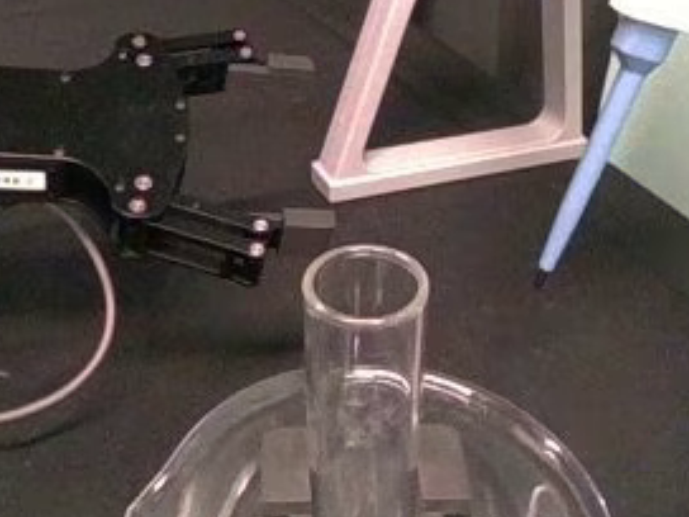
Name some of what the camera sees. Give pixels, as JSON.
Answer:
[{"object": "tube", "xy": [363, 389]}]

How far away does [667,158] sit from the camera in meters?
0.950

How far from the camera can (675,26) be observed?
32.0cm

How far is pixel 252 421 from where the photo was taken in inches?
7.94

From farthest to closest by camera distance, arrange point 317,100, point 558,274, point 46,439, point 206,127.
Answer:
point 317,100 → point 206,127 → point 558,274 → point 46,439

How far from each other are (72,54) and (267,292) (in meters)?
0.285

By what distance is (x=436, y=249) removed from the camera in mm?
502

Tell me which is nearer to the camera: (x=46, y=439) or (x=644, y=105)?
(x=46, y=439)

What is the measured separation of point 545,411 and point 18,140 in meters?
0.235

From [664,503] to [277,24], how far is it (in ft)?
1.476

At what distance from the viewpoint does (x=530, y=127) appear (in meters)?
0.589

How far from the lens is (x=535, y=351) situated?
0.450 meters

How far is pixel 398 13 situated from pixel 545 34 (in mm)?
110

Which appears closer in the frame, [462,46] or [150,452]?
[150,452]

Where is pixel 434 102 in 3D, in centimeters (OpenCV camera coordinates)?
(5.6, -9.9, 62.8)

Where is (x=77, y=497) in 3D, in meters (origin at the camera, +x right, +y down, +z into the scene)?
(-0.094, 0.083, 0.355)

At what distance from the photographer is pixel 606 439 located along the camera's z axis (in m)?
0.411

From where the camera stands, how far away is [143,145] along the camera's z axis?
1.125 ft
